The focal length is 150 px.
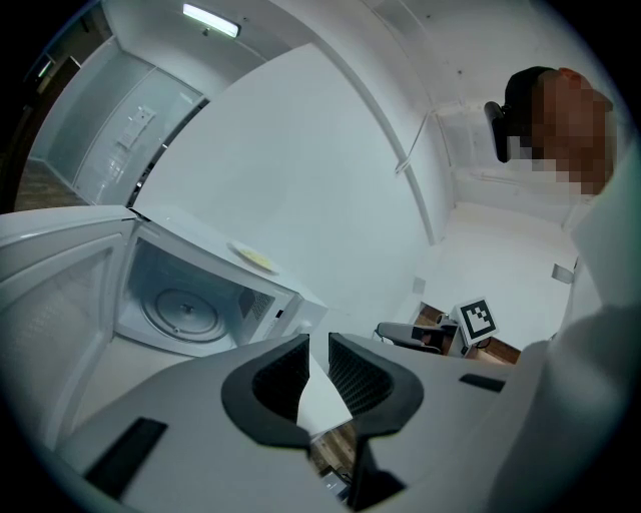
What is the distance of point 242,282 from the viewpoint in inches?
10.50

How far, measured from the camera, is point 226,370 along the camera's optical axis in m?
0.05

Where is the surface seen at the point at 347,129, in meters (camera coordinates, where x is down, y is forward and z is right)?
(-0.717, 0.680, 0.153)

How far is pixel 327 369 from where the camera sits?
1.27 m

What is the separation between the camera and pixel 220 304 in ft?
1.46

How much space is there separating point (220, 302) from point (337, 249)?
0.65m

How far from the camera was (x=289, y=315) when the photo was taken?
1.105 feet

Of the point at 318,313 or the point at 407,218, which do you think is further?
the point at 407,218

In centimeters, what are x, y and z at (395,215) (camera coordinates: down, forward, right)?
(-34.3, 110.7, 60.2)

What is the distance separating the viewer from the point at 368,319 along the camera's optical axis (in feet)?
4.40

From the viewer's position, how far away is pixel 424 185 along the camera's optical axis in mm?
1165

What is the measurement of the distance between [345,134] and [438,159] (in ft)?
4.41

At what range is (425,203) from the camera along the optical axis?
4.116 feet

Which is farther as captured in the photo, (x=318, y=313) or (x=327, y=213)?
(x=327, y=213)

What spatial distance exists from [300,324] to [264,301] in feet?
0.34

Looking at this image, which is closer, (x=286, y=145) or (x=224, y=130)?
(x=224, y=130)

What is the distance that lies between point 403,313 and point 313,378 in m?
1.69
